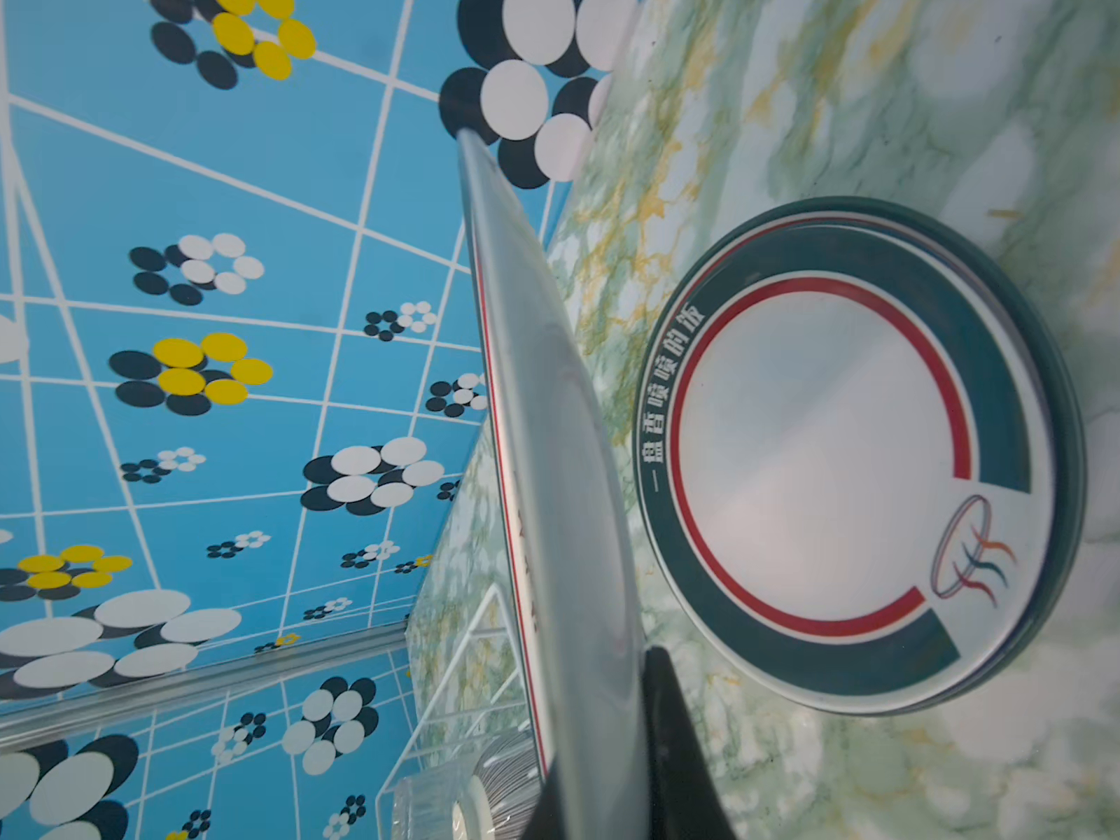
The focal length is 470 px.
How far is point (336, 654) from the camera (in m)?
0.888
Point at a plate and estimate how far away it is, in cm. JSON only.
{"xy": [857, 442], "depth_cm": 19.0}
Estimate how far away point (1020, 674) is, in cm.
16.3
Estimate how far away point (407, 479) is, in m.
0.670
